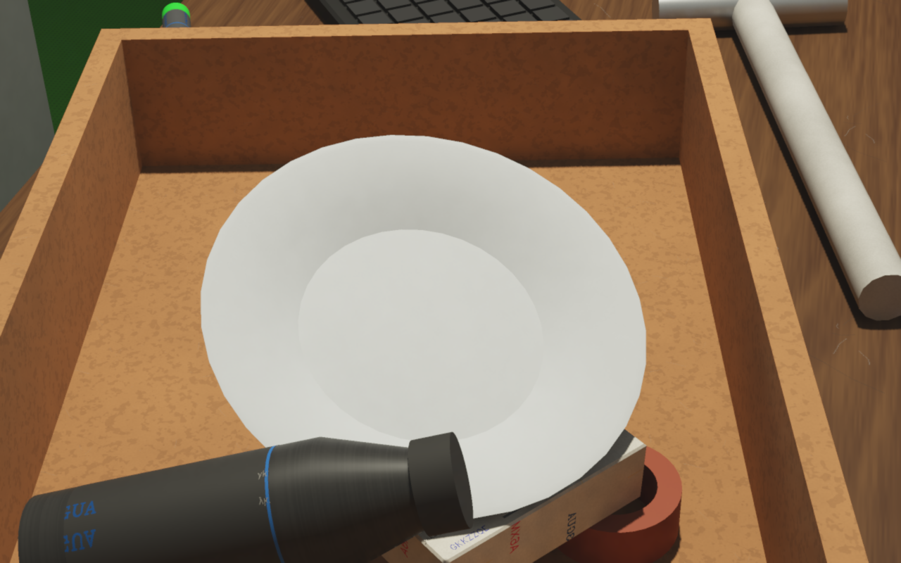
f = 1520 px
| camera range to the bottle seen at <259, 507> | 18 inches. |
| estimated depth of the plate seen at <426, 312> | 22 inches. |
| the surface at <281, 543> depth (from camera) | 18 inches. |
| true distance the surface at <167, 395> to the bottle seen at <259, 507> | 8 inches. |
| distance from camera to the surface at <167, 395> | 25 inches. |
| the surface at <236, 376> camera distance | 20 inches. |
